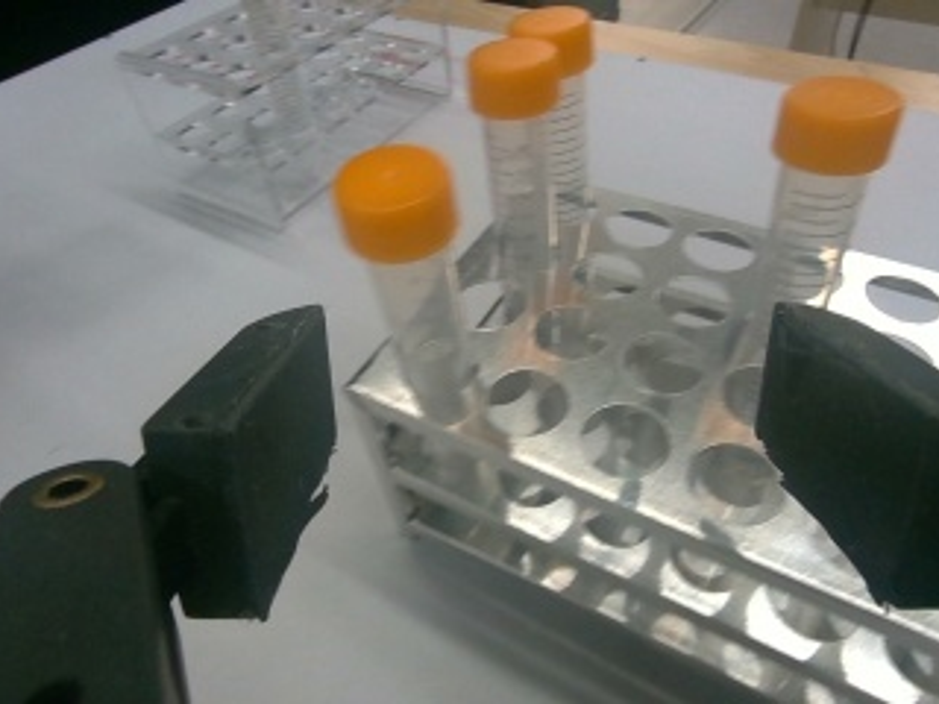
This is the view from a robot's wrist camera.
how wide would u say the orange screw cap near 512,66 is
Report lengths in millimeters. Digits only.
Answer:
19
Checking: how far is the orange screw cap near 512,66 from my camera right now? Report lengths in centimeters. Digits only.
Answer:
13.6
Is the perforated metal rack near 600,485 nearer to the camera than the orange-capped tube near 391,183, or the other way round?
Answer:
orange-capped tube
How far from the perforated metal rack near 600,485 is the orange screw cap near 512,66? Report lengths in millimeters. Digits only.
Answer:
90
